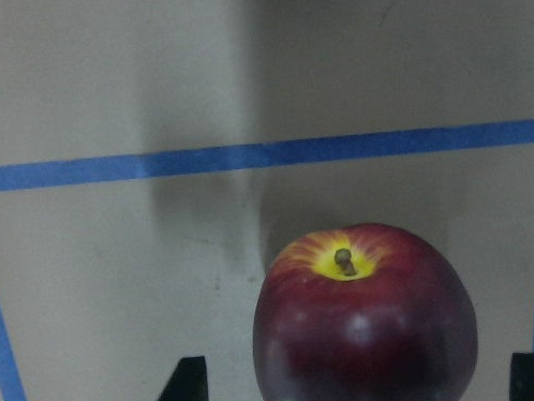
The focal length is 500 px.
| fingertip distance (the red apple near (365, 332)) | 13 mm |
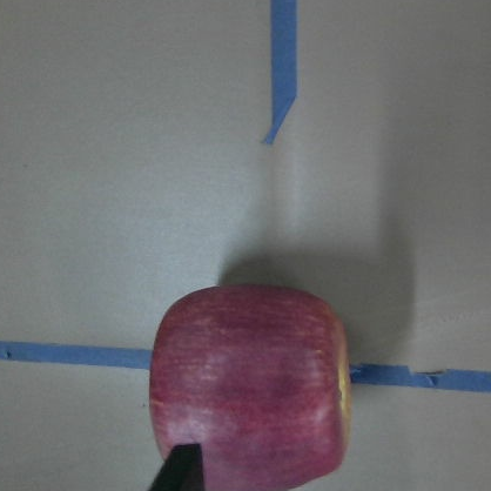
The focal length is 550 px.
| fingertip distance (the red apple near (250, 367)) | 44 mm |
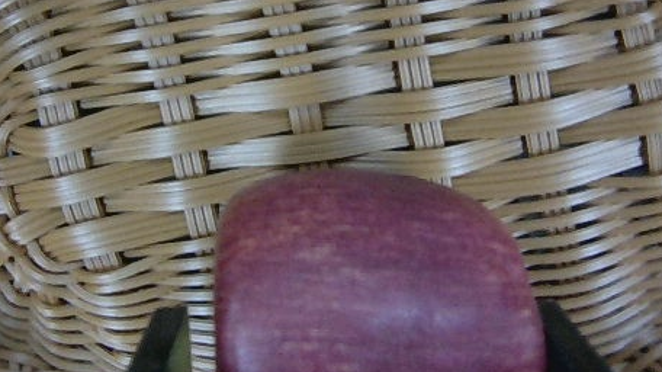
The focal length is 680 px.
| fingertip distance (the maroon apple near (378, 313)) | 36 mm |
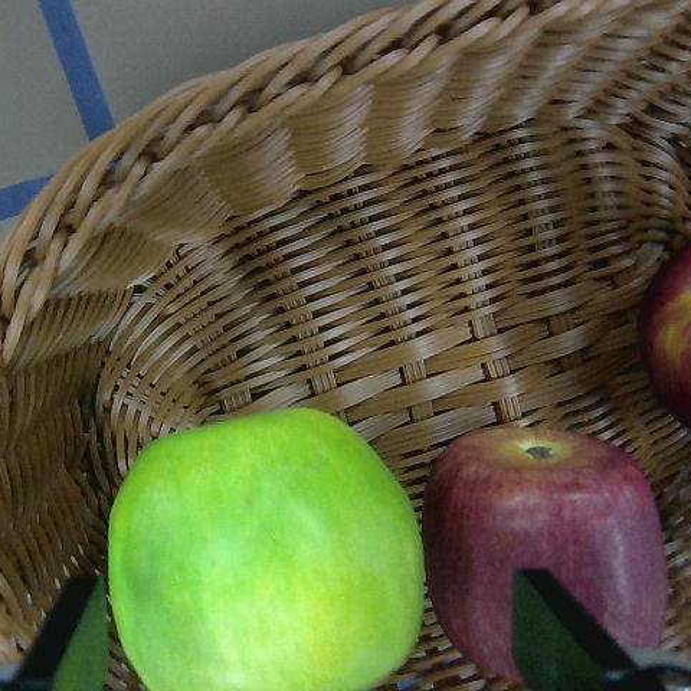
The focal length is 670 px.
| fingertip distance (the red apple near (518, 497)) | 80 mm |
